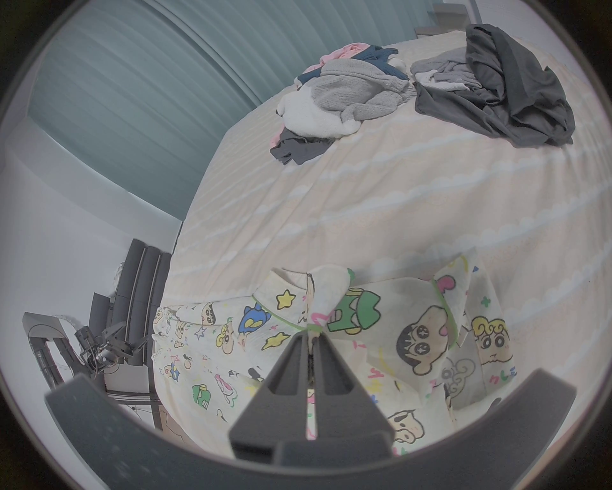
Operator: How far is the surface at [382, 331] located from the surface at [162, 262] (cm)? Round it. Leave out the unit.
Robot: 211
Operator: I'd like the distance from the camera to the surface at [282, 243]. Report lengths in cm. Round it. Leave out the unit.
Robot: 23
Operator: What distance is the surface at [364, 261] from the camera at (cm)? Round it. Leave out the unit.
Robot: 16
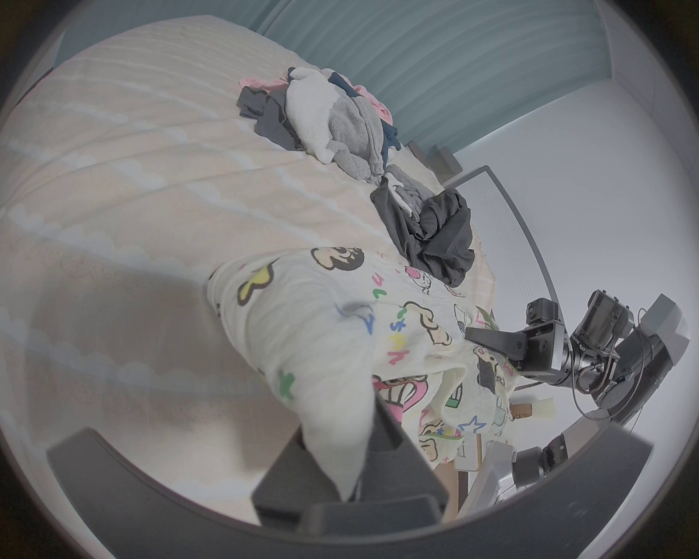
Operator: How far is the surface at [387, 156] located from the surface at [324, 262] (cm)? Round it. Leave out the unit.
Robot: 41
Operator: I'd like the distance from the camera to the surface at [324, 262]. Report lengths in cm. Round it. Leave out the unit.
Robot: 12
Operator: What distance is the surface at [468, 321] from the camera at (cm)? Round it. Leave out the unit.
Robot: 18
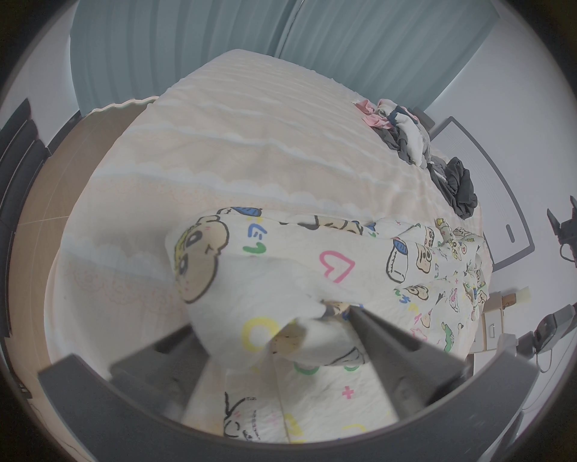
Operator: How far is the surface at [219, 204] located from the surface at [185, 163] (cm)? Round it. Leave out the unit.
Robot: 6
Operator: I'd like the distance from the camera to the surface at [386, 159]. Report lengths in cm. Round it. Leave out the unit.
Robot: 30
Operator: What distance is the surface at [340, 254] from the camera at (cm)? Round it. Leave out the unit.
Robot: 9
